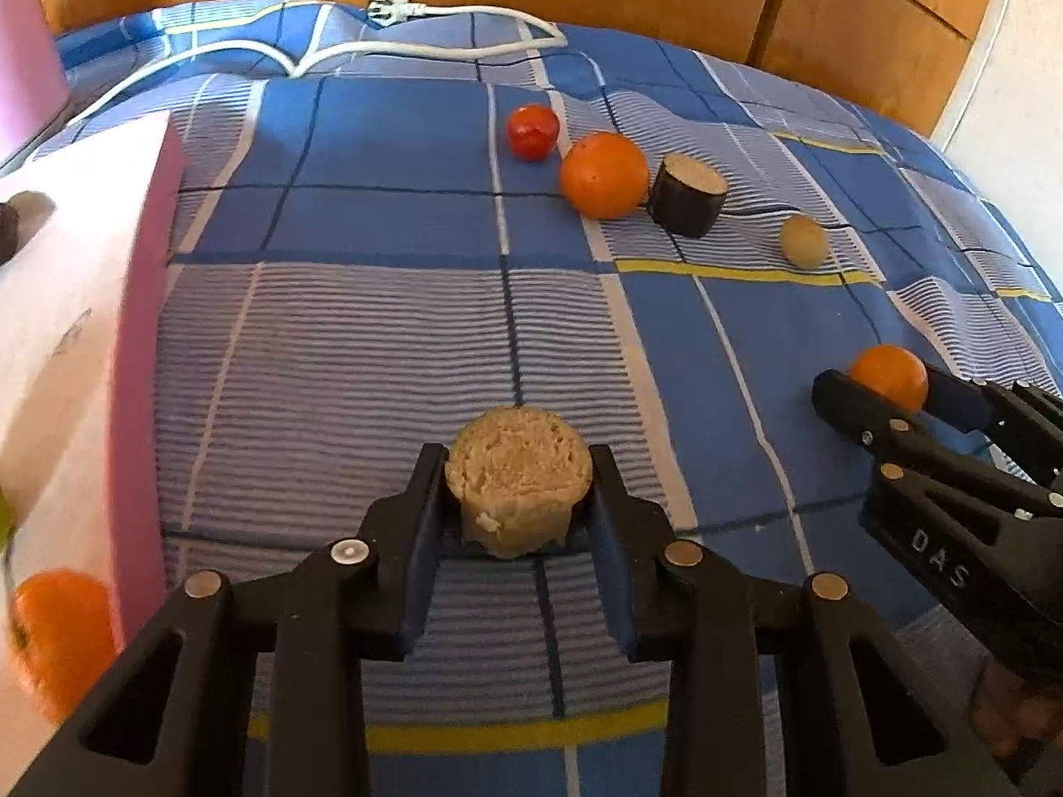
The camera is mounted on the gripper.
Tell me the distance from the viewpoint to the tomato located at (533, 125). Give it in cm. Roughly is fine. 22 centimeters
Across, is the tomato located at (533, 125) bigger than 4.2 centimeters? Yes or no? no
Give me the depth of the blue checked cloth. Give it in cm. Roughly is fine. 17 centimeters
